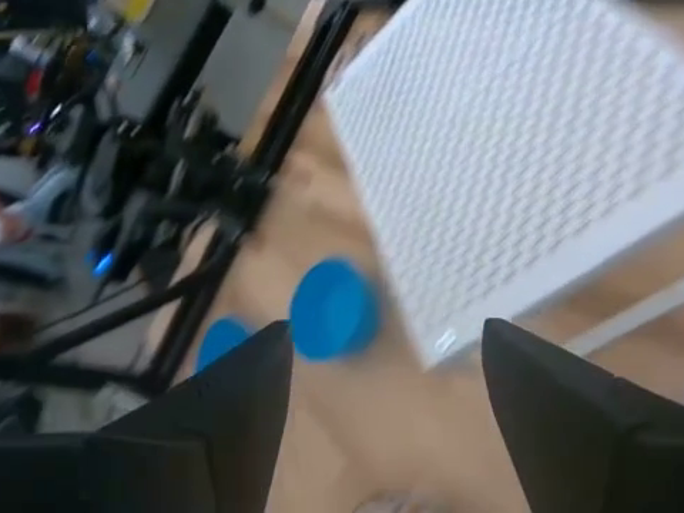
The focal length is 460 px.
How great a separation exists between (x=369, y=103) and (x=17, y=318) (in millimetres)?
5343

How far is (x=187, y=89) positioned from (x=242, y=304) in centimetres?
52.0

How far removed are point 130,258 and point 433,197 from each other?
0.926 metres

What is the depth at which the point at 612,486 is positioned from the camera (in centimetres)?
6.2

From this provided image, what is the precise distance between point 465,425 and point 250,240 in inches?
19.11

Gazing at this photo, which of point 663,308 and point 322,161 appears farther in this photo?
point 322,161

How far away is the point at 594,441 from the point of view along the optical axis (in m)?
0.065

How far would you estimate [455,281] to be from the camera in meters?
0.298

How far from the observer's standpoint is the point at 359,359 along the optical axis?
0.519 m

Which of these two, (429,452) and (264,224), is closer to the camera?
(429,452)

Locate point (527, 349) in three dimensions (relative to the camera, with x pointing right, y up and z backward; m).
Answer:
(0.035, -0.017, -0.085)

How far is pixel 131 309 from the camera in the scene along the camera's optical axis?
73.8cm

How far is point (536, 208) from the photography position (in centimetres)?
27.3

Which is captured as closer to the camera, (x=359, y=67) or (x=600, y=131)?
(x=600, y=131)

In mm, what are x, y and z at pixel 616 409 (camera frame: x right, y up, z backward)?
(38, -21, -62)

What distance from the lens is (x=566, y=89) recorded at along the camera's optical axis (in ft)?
0.934

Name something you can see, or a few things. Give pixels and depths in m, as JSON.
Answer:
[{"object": "rack", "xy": [566, 157], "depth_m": 0.270}]

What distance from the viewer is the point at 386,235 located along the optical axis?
0.355 meters
